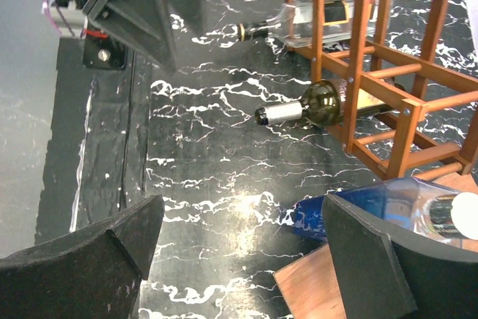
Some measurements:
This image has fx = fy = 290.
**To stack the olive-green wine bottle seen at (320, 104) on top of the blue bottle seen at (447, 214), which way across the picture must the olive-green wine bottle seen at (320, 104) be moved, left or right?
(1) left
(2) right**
(2)

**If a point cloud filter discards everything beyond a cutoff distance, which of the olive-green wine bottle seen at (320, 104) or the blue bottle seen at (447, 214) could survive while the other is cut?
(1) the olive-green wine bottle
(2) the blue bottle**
(2)

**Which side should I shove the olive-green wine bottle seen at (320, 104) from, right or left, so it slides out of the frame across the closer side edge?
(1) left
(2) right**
(1)

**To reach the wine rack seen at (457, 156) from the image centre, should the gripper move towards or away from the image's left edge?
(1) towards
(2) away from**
(2)

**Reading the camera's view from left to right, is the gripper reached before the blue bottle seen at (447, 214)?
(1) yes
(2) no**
(1)

